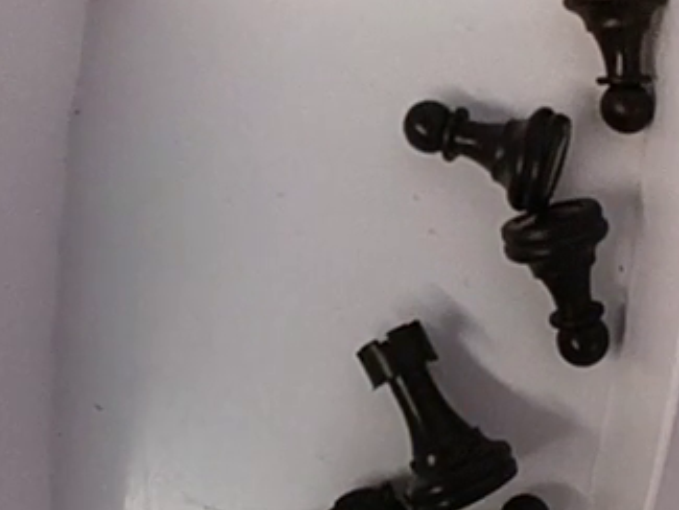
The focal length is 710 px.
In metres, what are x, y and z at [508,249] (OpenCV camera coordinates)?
(0.024, -0.001, 0.098)

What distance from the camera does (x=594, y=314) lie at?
9.9cm

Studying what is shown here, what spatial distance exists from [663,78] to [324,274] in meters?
0.061

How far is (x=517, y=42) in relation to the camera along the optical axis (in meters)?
0.108

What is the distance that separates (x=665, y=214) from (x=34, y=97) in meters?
0.100

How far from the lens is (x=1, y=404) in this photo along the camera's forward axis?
0.358 feet

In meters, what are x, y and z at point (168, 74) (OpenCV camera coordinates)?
(-0.029, -0.032, 0.119)

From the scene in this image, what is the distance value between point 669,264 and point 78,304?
9.8cm

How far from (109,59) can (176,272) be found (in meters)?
0.041

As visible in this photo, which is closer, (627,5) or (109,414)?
(627,5)

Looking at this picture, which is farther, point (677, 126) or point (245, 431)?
point (245, 431)

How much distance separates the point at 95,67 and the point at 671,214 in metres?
0.099

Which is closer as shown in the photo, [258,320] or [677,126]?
[677,126]

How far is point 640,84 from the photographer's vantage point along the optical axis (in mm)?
98

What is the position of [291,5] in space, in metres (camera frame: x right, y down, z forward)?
(-0.008, -0.042, 0.115)

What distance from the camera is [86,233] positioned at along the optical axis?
0.123 m

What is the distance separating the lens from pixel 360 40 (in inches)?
4.42

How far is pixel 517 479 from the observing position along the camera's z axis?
0.354 ft

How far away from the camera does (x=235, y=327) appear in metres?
0.117

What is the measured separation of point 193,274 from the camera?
0.118 m

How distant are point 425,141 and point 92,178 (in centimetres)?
5.9
